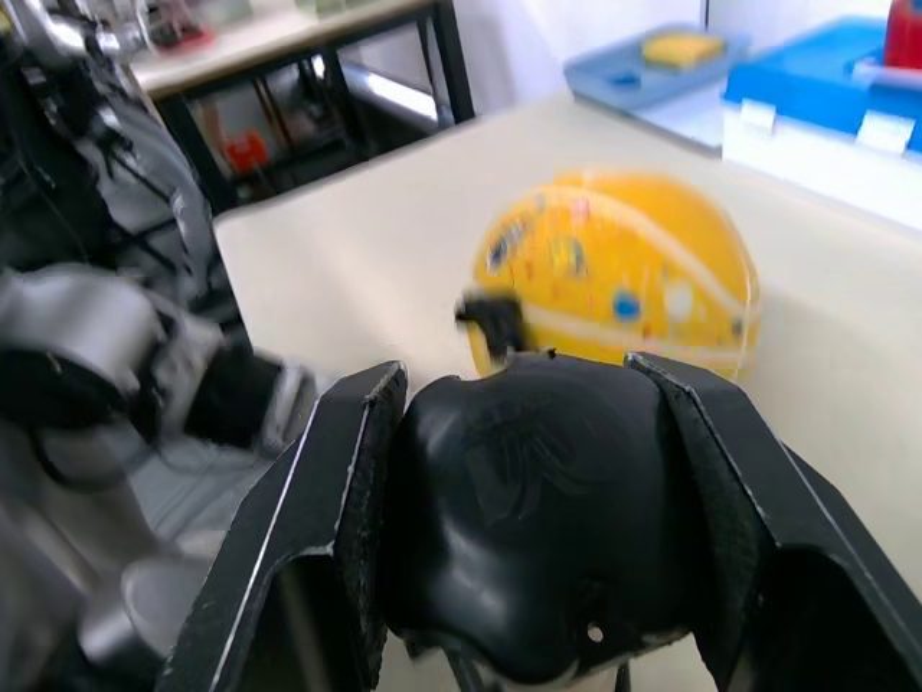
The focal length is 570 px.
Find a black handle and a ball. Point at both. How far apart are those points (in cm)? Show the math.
Black handle: at (526, 505), depth ≈ 6.7 cm
Ball: at (620, 276), depth ≈ 27.3 cm
Gap in the image plane ≈ 8.5 cm
Depth gap = 27.3 - 6.7 = 20.6 cm
Straight-line distance = sqrt(gap in the image plane^2 + depth gap^2) = sqrt(8.5^2 + 20.6^2) = 22.3 cm
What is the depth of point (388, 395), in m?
0.084
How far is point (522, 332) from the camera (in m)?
0.278
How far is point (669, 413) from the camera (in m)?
0.079
